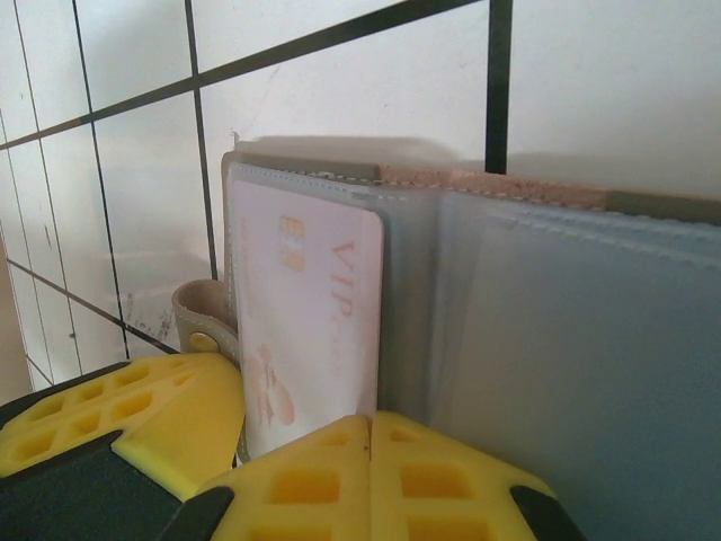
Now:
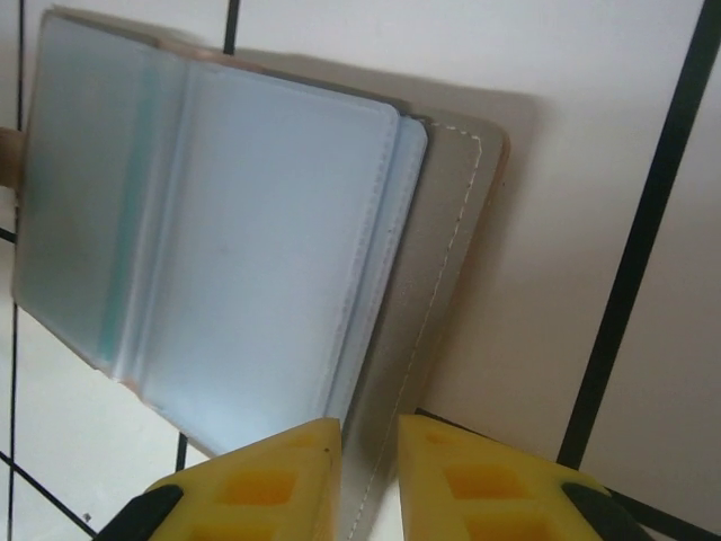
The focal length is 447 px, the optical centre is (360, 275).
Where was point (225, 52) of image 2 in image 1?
[491, 169]
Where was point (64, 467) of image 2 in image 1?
out of view
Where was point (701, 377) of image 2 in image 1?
out of view
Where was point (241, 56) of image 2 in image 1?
[521, 173]
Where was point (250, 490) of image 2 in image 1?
on the gripper
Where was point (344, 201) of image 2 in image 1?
out of view
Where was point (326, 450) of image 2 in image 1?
on the gripper
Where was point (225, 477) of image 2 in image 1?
on the gripper
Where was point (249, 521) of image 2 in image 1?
on the gripper
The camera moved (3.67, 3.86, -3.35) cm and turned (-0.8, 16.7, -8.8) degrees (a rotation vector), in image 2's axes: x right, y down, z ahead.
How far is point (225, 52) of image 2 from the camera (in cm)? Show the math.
Match in image 1: (491, 169)
Lens distortion: small
With the camera's turn undone = (491, 169) rotated by (0.8, -16.7, 8.8) degrees = (372, 178)
Parallax in x = 372 - 225 = 147 px
Pixels from centre = 372 - 360 = 12 px
Depth = (focal length * move right - pixels from centre * move ahead) / parallax = (447 * 3.67 - 12 * (-3.35)) / 147 = (1640.49 - (-40.2)) / 147 = 1680.69 / 147 = 11.4 cm
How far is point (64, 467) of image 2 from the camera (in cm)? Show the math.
Match in image 1: out of view, so can't triangulate
Depth ~ 17.1 cm
